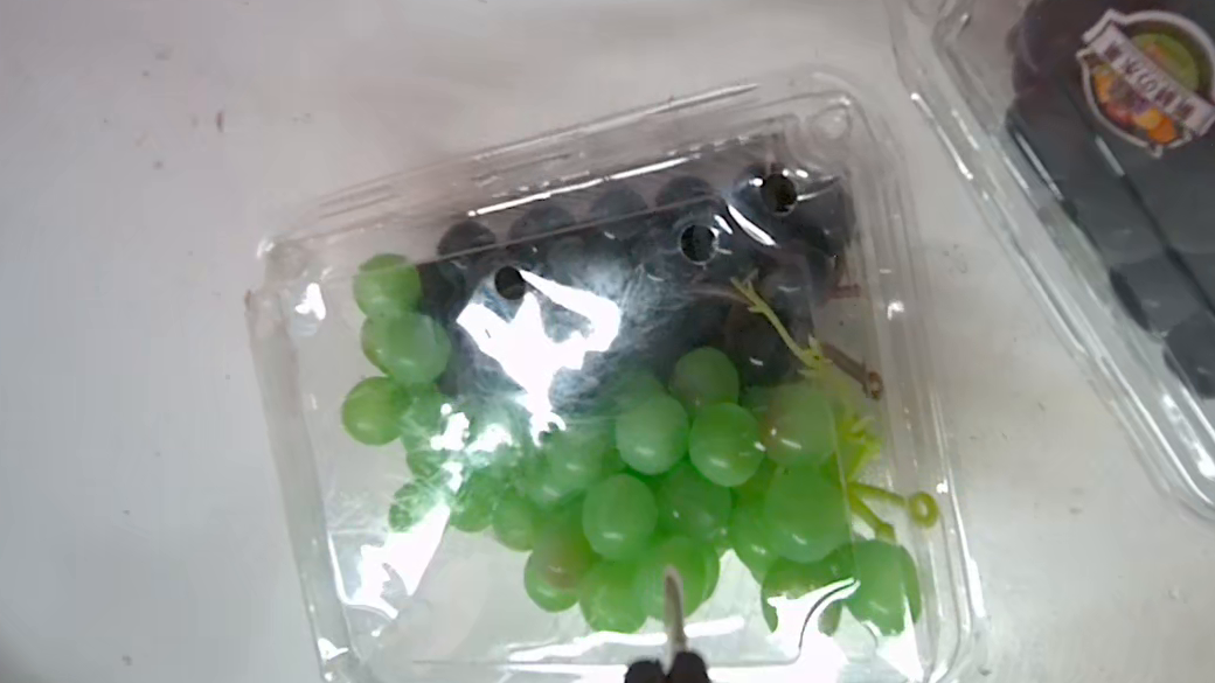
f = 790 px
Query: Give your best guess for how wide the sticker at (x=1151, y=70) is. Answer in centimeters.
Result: Maybe 2.5 centimeters.
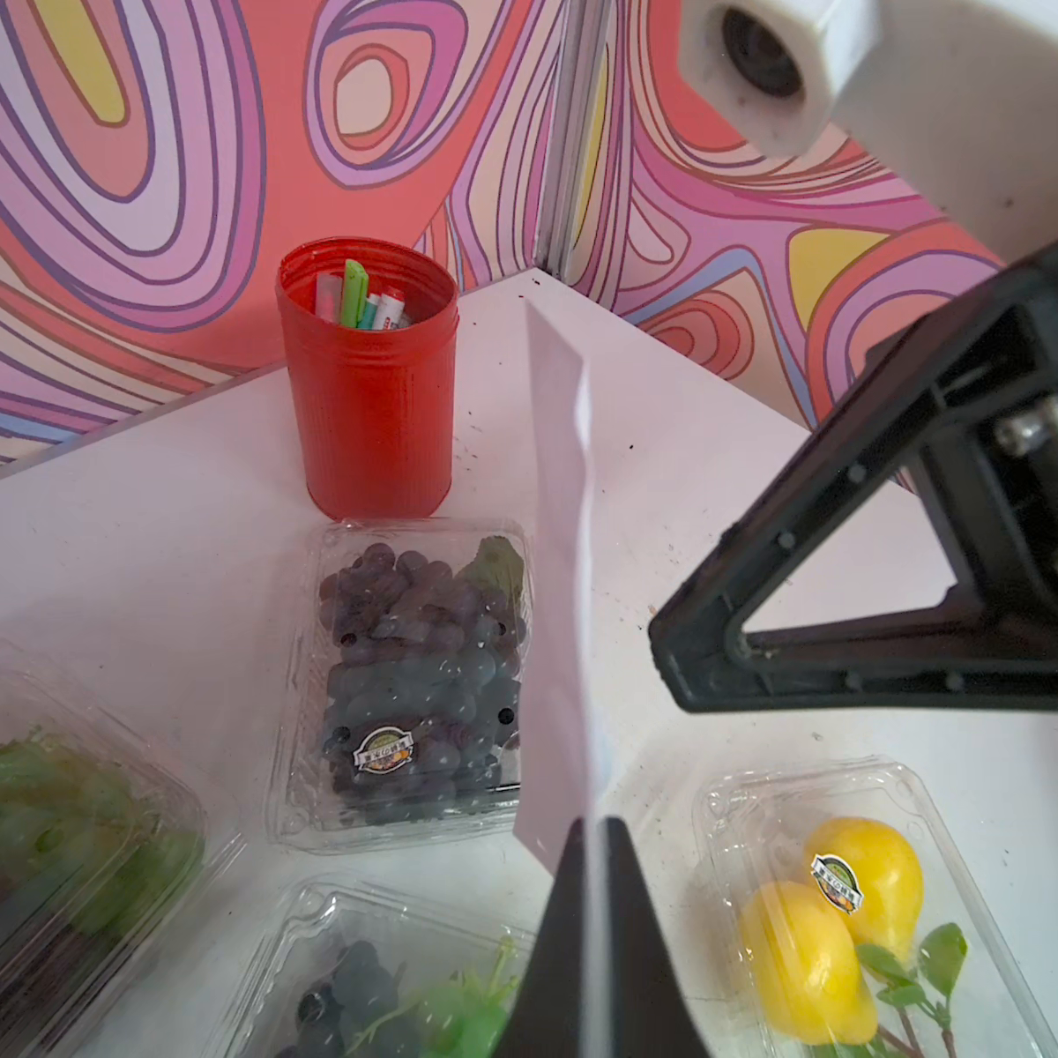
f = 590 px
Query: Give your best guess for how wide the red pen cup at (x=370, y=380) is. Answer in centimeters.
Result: Maybe 9.9 centimeters.
